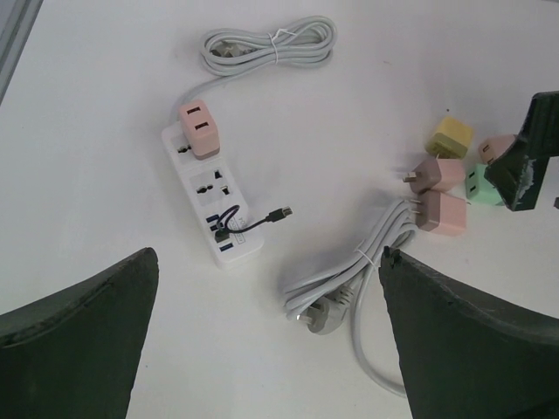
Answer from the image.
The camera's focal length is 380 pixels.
Operator: If you average the pixel positions of the white power strip and the yellow plug at pixel (449, 143), is the result to the right or left of the yellow plug at pixel (449, 143)?
Robot: left
Operator: If the white power strip and the teal plug at pixel (482, 194) traded places in a tray, with the white power strip moving to where the teal plug at pixel (482, 194) is, which way in the image would the white power strip move, left or right?
Robot: right
Operator: In a top-to-bottom list of what's in the photo, would the yellow plug at pixel (449, 143) be placed after the pink plug at pixel (441, 209)?
Robot: no
